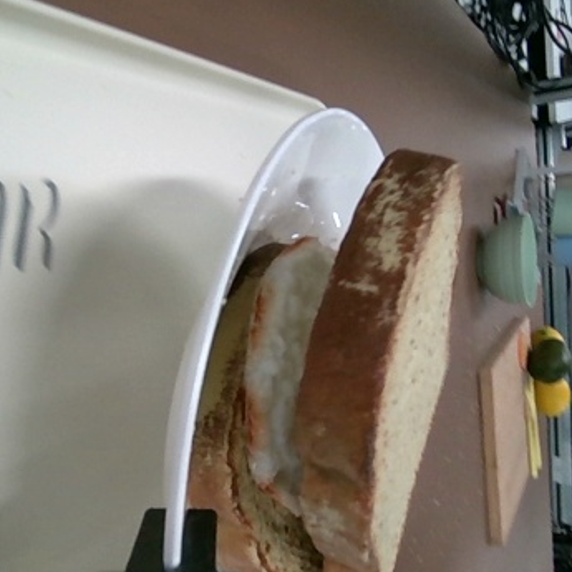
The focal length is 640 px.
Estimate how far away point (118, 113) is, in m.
0.247
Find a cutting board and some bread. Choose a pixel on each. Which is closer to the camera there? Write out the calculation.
Cutting board: at (501, 375), depth ≈ 85.4 cm
Bread: at (375, 363), depth ≈ 15.1 cm
Depths: 15.1 < 85.4
Answer: bread
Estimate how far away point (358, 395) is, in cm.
15.1
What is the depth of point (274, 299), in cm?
18.2
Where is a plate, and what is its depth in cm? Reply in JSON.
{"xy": [305, 189], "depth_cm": 21.4}
